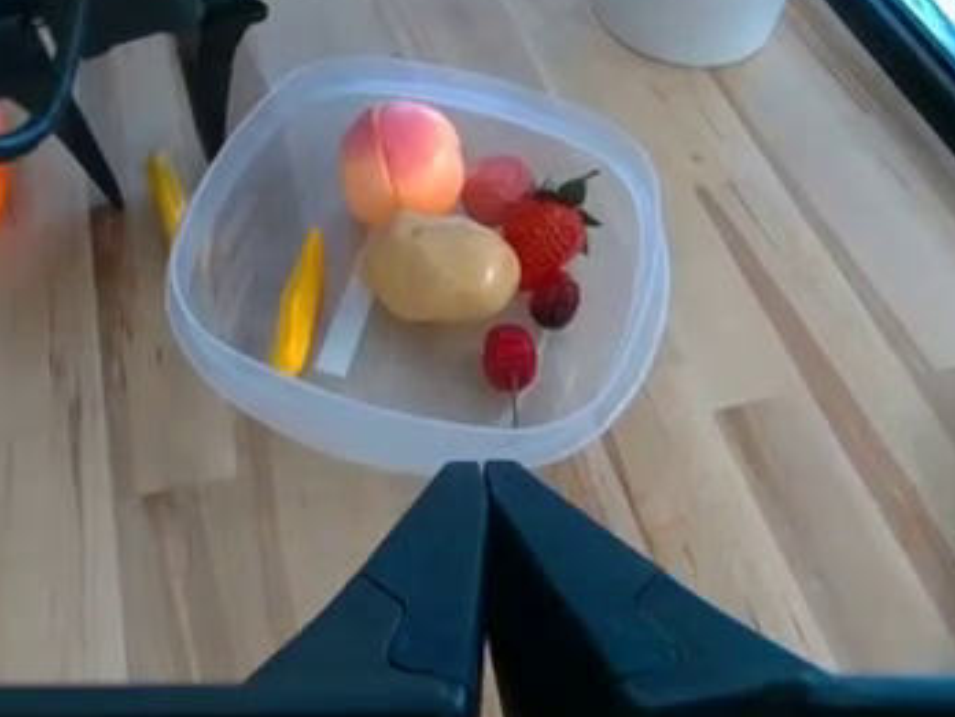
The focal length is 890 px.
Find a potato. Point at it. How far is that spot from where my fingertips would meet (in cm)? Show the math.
Where the fingertips would meet: at (486, 502), depth ~ 10.9 cm
Potato: at (443, 265), depth ~ 33.8 cm
Ahead = object depth - fingertip depth = 33.8 - 10.9 = 22.9 cm
Right of the fingertips ~ 0.6 cm
Down from the fingertips ~ -5.1 cm
Distance = sqrt(ahead**2 + right**2 + down**2) = sqrt(22.9**2 + 0.6**2 + (-5.1)**2) = 23.5 cm
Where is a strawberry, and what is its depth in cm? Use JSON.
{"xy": [550, 232], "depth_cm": 35.7}
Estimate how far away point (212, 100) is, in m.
0.352
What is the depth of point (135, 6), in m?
0.286
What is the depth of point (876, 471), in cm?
34.4
